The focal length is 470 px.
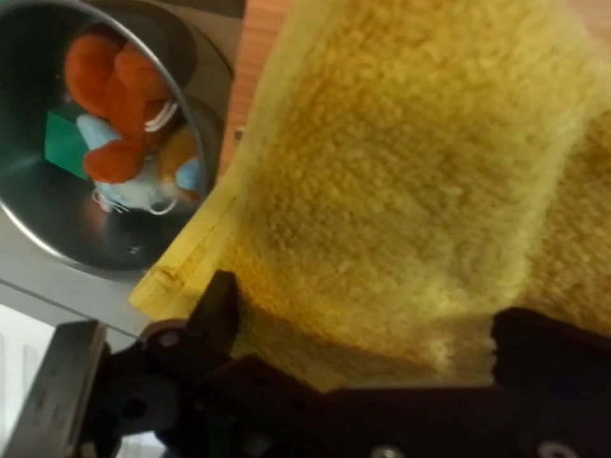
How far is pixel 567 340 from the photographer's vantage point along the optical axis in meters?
0.11

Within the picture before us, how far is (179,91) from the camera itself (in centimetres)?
17.2

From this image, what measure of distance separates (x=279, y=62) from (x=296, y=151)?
0.078 ft

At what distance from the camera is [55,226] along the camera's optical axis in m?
0.23

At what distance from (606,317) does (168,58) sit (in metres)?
0.16

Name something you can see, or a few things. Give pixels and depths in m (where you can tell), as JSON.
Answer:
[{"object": "pale hem", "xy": [278, 76]}, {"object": "steel pot", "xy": [5, 140], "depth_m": 0.231}, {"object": "yellow cloth", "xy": [400, 159]}]

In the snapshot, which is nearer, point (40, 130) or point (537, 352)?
point (537, 352)

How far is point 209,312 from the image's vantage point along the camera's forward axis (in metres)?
0.12

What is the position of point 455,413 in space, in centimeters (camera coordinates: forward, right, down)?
(8.5, 2.7, 3.3)

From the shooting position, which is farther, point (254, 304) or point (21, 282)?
point (21, 282)

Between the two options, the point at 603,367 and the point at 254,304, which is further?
the point at 254,304

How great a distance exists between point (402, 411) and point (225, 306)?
5.8 centimetres

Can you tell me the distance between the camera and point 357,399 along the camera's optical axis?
8.8cm

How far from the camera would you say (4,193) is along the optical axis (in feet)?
0.75

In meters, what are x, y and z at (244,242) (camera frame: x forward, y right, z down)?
(0.134, -0.018, 0.004)

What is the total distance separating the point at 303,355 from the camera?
0.13 m

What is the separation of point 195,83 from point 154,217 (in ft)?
0.26

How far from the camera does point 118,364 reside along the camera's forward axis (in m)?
0.10
